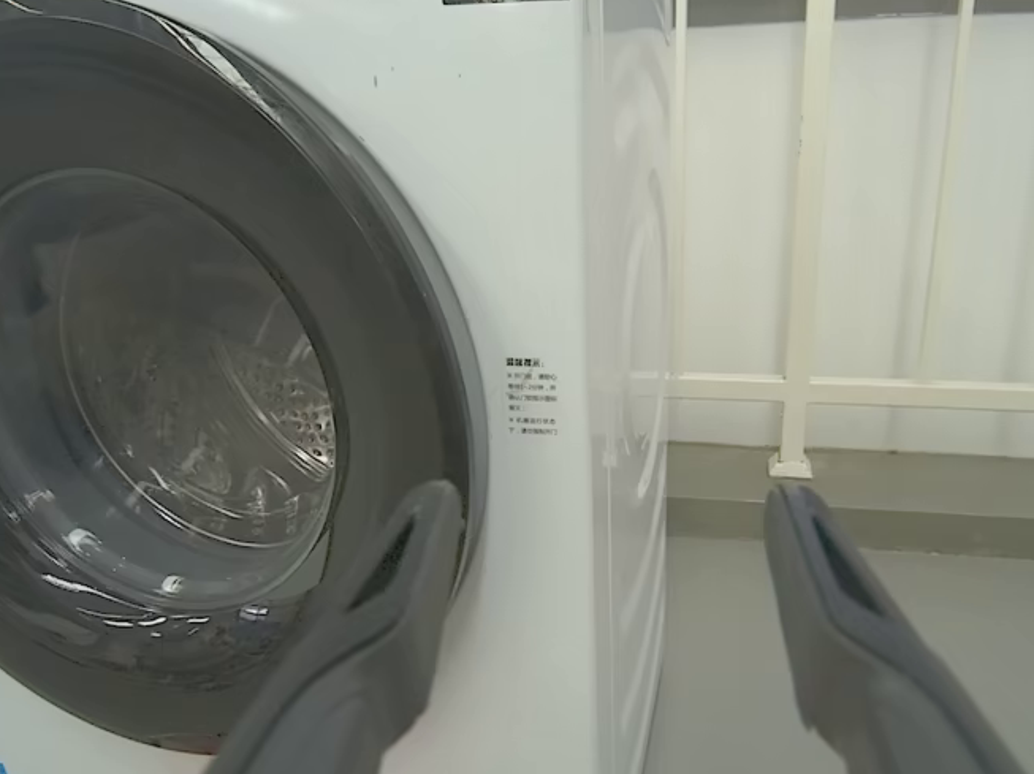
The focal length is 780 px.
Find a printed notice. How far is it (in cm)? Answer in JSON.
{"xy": [528, 379], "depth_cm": 44.9}
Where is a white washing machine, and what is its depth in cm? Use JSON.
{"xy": [197, 75], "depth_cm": 38.2}
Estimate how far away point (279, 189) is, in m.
0.403
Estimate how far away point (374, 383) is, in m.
0.435
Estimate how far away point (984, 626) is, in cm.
108.1
